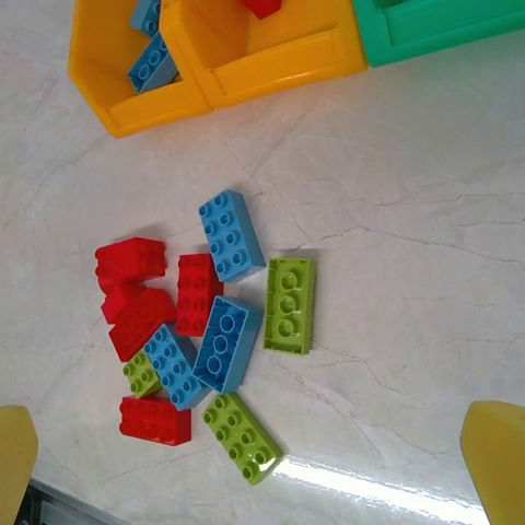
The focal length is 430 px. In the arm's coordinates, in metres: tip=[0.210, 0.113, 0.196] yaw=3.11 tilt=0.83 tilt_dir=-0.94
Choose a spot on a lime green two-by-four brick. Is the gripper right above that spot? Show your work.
Lime green two-by-four brick: pixel (292, 276)
Where the gripper would land: (429, 366)
Error right in the image ≈ -0.081 m
Error up in the image ≈ 0.058 m
Image right, in the arm's axes = (cos(yaw), sin(yaw)) = (cos(3.11), sin(3.11)) = (-1.000, 0.032)
Image up, in the arm's axes = (-sin(yaw), cos(yaw)) = (-0.032, -1.000)
Move = error right × image right + error up × image up = -0.081 × (-1.000, 0.032) + 0.058 × (-0.032, -1.000) = (0.079, -0.061) m
Goal = tip + move = (0.210, 0.113) + (0.079, -0.061) = (0.289, 0.052) m
Length of the move = √(0.079² + (-0.061)²) = 0.100 m
Lined up (within 0.02 m)? 0.100 ≥ 0.02, so no
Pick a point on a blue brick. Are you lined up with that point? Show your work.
Blue brick: pixel (234, 246)
Where the gripper would land: (429, 366)
Error right in the image ≈ -0.124 m
Error up in the image ≈ 0.083 m
Image right, in the arm's axes = (cos(yaw), sin(yaw)) = (cos(3.11), sin(3.11)) = (-1.000, 0.032)
Image up, in the arm's axes = (-sin(yaw), cos(yaw)) = (-0.032, -1.000)
Move = error right × image right + error up × image up = -0.124 × (-1.000, 0.032) + 0.083 × (-0.032, -1.000) = (0.121, -0.087) m
Goal = tip + move = (0.210, 0.113) + (0.121, -0.087) = (0.331, 0.026) m
Length of the move = √(0.121² + (-0.087)²) = 0.149 m
Lined up (within 0.02 m)? 0.149 ≥ 0.02, so no
